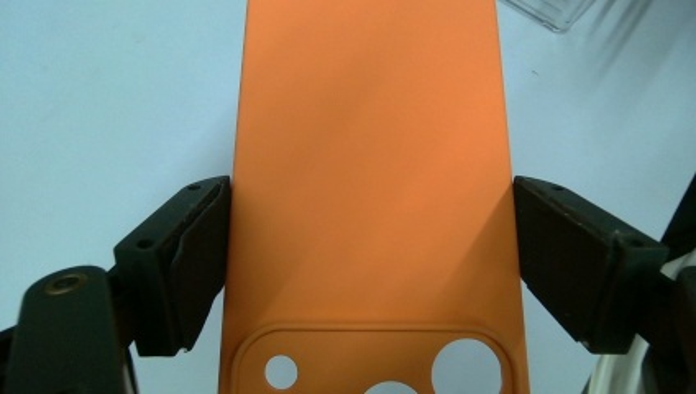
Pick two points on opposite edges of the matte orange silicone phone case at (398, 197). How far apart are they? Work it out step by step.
True span ≈ 7.3 cm
Edge pixels: (233, 197), (511, 197)
Apparent span = 511 - 233 = 278 px
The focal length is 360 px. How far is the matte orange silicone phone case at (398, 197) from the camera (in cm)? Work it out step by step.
Distance from the camera = focal length * true span / apparent span = 360 * 7.3 / 278 = 9.5 cm
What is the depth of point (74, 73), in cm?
23.6
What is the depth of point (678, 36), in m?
0.255
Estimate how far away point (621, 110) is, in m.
0.240
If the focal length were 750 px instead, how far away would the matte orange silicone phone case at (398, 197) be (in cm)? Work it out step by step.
Distance from the camera = focal length * true span / apparent span = 750 * 7.3 / 278 = 19.7 cm
